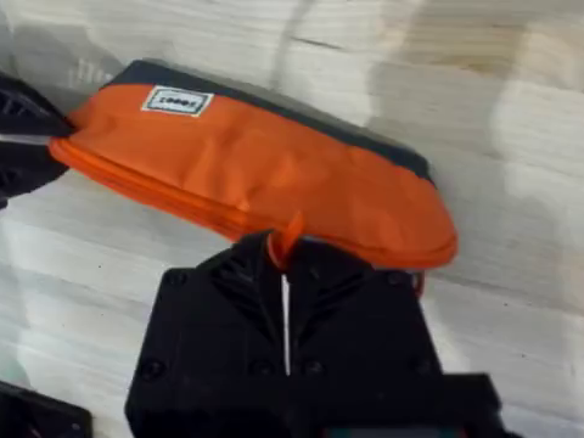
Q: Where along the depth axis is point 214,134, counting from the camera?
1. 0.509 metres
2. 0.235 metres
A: 2.
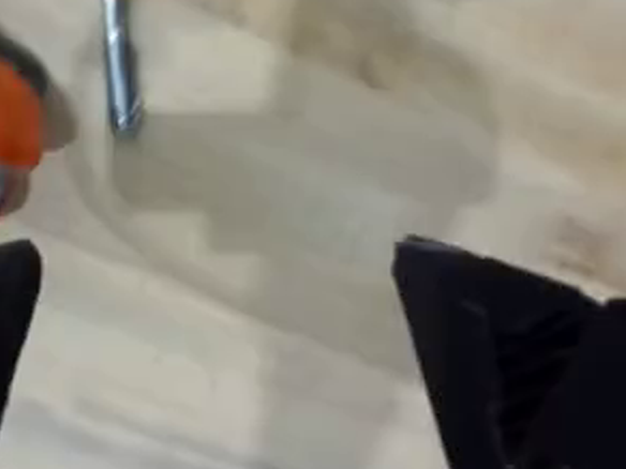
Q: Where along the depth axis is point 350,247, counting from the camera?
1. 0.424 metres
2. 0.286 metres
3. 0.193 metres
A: 1.
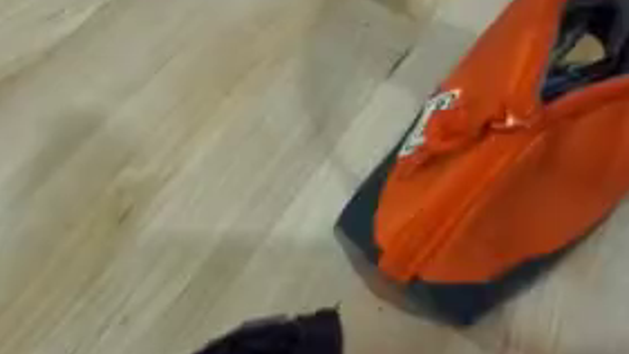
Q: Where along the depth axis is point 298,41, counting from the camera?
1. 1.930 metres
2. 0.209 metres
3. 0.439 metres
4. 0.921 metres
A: 3.
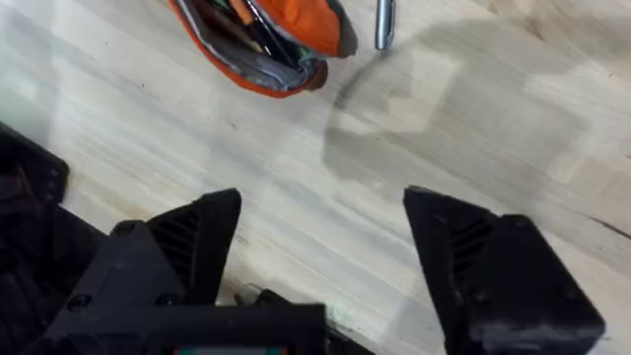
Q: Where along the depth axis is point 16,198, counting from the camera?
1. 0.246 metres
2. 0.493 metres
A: 2.
